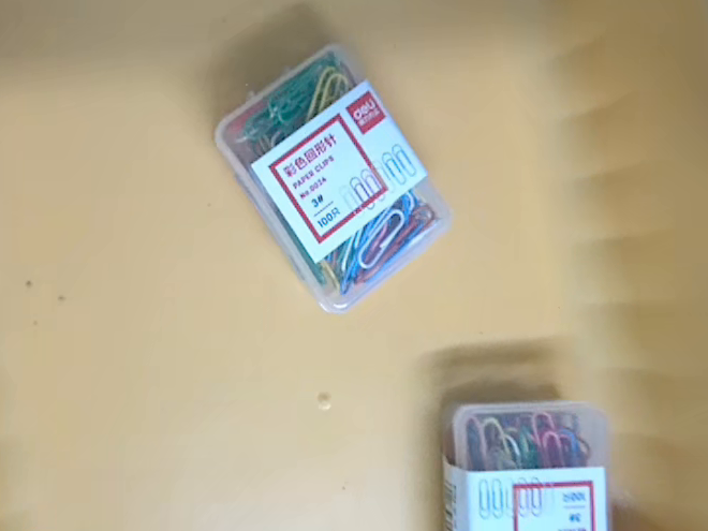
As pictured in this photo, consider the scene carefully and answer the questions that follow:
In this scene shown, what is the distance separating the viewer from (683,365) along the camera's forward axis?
0.858 ft

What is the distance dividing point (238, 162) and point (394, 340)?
0.081 metres

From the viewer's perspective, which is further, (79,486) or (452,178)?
(452,178)

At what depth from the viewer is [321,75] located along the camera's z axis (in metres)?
0.242

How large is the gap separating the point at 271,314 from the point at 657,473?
149 mm

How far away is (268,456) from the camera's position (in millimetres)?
254

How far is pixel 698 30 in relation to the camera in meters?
0.230

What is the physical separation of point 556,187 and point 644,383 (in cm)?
7.2

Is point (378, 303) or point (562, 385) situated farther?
point (562, 385)

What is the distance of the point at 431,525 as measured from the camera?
26.9 centimetres

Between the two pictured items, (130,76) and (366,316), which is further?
(366,316)

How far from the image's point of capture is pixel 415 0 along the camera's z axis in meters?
0.267

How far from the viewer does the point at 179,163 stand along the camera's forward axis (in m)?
0.244

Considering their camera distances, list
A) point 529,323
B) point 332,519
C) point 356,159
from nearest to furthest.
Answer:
1. point 356,159
2. point 332,519
3. point 529,323

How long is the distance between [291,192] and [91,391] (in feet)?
0.295

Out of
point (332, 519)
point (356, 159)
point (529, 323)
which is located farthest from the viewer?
point (529, 323)

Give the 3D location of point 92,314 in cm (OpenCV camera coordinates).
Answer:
(-8.8, 1.5, 23.7)

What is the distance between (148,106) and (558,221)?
0.158m

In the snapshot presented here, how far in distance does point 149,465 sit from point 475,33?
18.6 centimetres

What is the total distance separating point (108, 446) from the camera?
0.786ft

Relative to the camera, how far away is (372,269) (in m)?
0.245

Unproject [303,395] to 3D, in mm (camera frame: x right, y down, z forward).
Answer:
(-19, 41, 257)

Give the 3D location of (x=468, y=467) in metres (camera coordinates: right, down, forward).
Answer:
(0.036, 0.060, 0.250)
